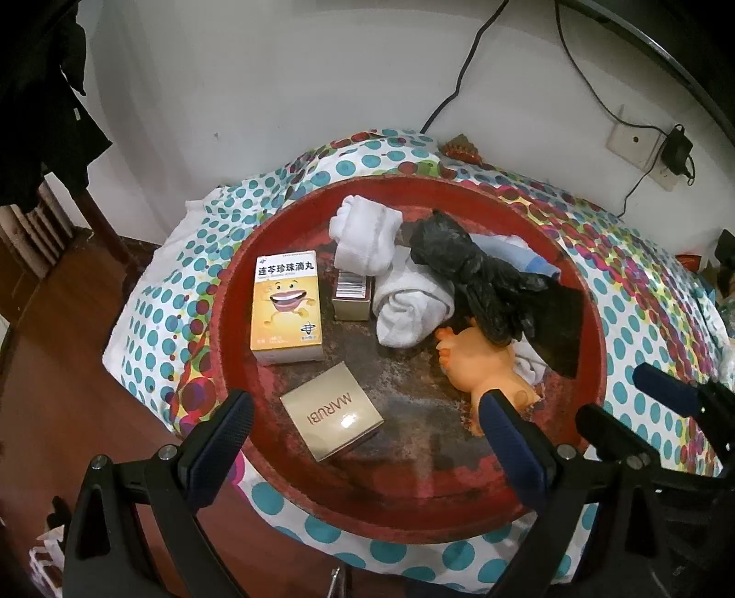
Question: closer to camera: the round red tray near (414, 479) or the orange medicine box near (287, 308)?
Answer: the round red tray

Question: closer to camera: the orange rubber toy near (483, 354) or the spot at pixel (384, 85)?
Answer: the orange rubber toy near (483, 354)

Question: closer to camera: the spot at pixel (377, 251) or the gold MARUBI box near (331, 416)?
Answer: the gold MARUBI box near (331, 416)

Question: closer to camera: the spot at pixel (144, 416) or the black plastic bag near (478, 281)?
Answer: the black plastic bag near (478, 281)

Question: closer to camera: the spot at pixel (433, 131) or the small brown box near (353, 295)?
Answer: the small brown box near (353, 295)

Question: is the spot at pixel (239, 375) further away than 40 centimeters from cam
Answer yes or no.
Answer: no

